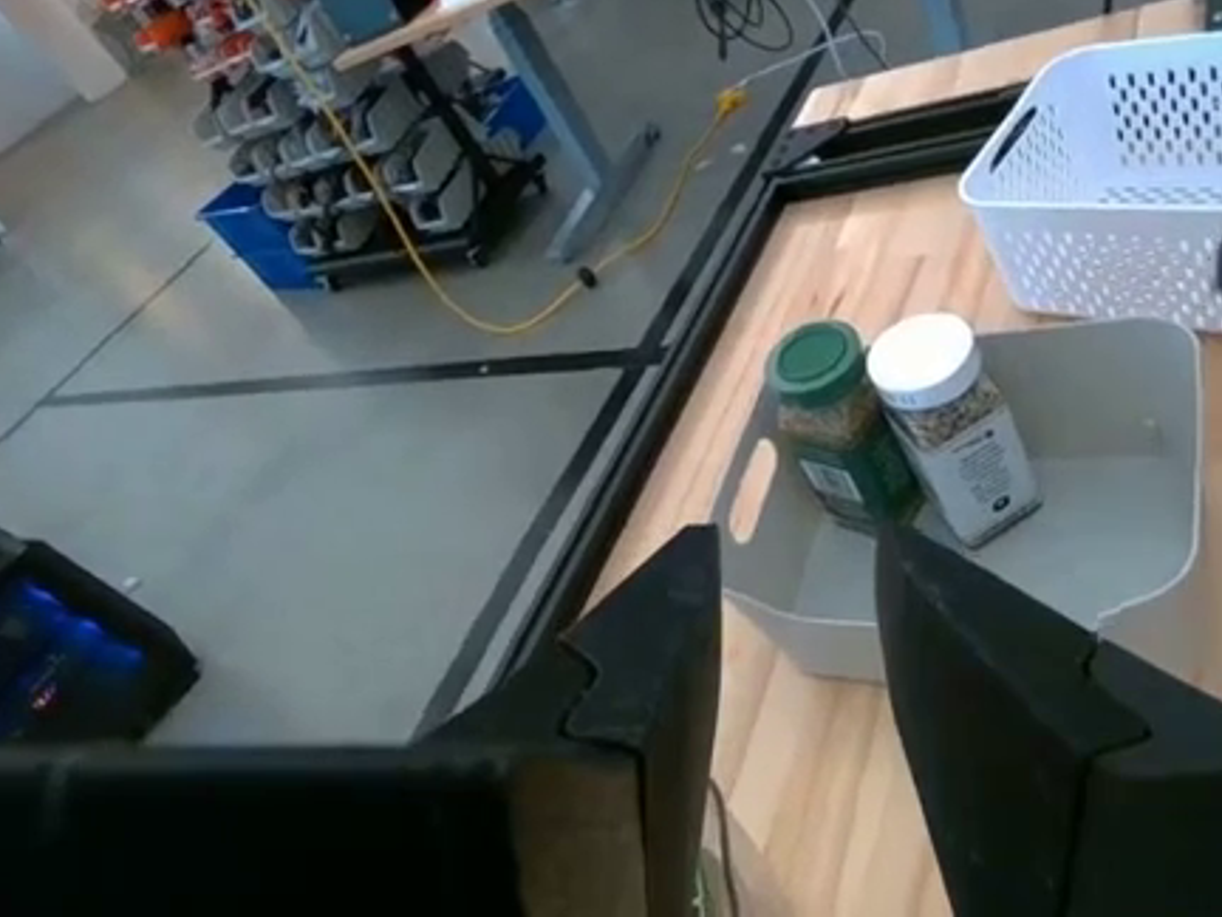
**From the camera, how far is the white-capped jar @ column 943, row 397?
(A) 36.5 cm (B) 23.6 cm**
A

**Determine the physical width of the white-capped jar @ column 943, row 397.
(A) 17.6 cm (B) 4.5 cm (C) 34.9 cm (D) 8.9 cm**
B

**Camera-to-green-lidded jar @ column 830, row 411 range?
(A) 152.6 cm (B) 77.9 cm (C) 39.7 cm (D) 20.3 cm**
C

